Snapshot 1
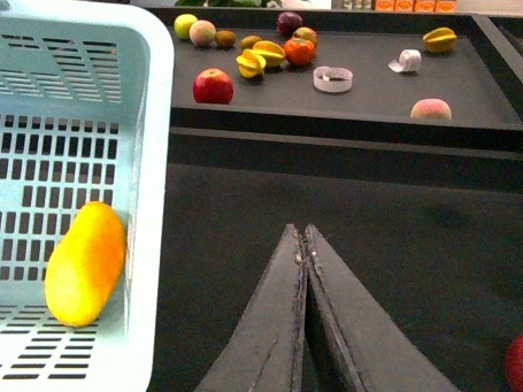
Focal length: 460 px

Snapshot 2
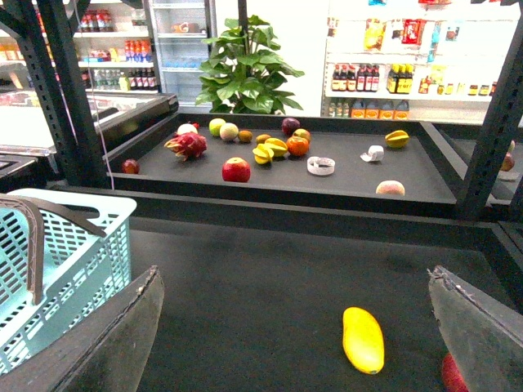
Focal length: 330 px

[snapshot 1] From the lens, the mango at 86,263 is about 15.6 in away.
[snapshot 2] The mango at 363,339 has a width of 2.6 in.
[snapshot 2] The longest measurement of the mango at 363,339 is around 4.2 in.
